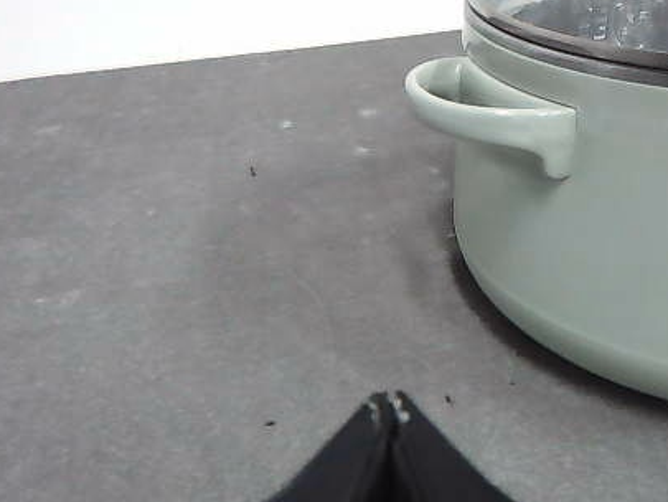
Question: Is the point at (352, 43) nearer the camera than the point at (550, 265), or is it the reverse?
Answer: point at (550, 265)

Question: Is the point at (522, 284) nearer the camera than the point at (484, 332), or is it the reverse?
Answer: point at (522, 284)

Question: Is the point at (418, 438) nearer the camera than the point at (277, 103), or is it the reverse?
Answer: point at (418, 438)

Question: depth of the point at (658, 340)
Give it in cm.
Answer: 25.2

Question: What distance is there between the point at (550, 265) and the point at (277, 103), in cm?
Answer: 39.1

Question: Could you work out the distance between the point at (484, 332) and the point at (522, 284), in cm?
Answer: 5.3

